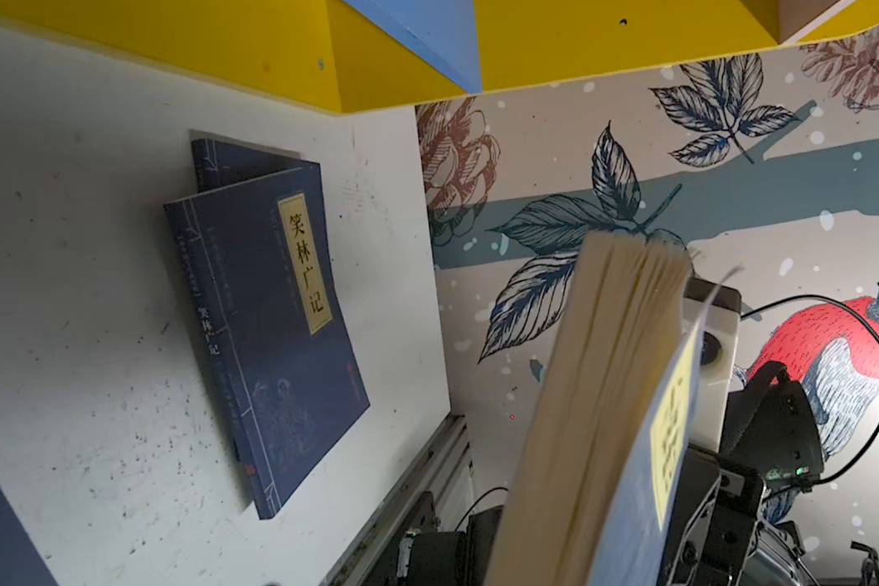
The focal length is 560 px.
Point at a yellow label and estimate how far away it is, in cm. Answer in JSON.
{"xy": [292, 205], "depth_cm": 39.0}
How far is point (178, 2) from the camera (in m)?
0.314
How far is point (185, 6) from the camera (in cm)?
31.9
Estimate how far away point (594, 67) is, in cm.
48.0
